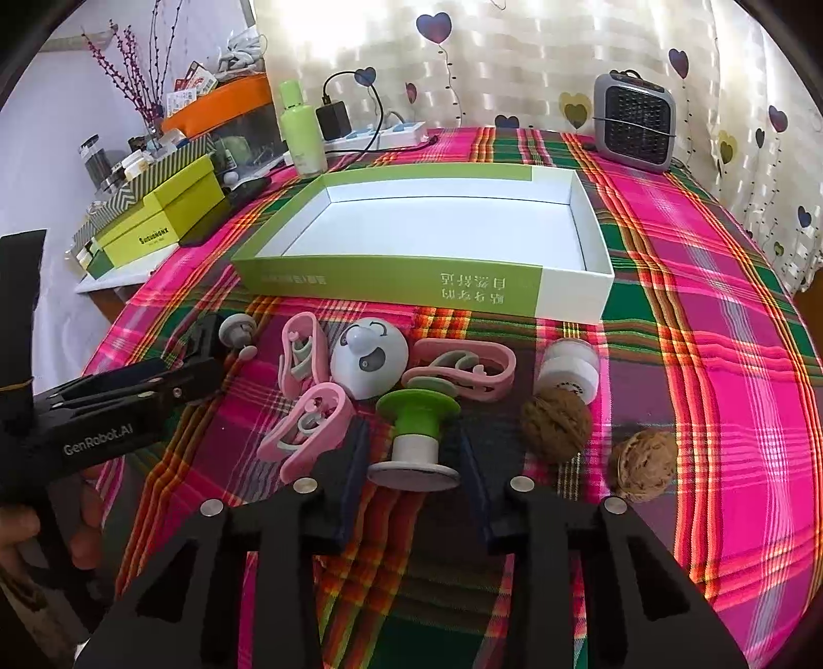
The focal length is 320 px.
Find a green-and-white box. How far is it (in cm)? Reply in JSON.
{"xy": [495, 238], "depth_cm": 21.4}
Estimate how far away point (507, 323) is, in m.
0.163
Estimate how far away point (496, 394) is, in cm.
13.3
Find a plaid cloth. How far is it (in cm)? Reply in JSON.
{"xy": [401, 575], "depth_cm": 9.6}
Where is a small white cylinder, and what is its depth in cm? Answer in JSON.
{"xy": [418, 449], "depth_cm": 10.3}
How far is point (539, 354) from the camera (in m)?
0.147
